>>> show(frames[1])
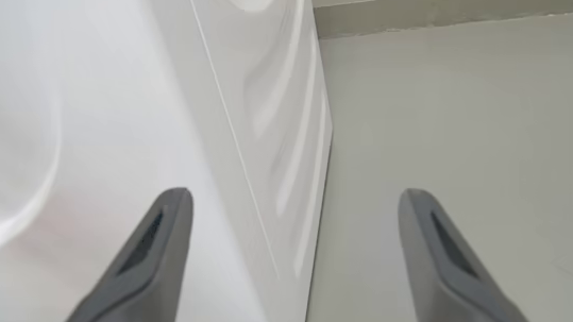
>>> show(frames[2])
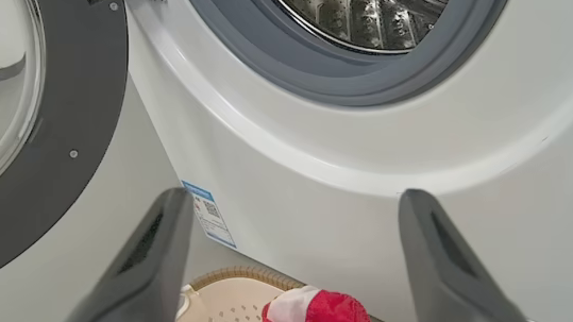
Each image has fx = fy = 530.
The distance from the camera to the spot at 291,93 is 48.9 cm.
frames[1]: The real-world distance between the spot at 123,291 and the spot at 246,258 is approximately 32.6 cm.
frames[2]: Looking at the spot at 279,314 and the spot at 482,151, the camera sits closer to the spot at 482,151.
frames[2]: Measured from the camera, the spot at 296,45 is 49.5 cm away.
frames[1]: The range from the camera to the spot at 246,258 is 40.0 cm.
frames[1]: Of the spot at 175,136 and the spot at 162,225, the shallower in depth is the spot at 162,225.
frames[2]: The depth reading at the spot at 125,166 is 102.1 cm.
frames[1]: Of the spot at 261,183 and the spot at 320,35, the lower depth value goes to the spot at 261,183.
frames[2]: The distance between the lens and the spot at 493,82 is 34.6 cm.
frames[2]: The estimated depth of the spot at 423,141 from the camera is 41.7 cm.
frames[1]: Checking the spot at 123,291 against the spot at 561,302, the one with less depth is the spot at 123,291.
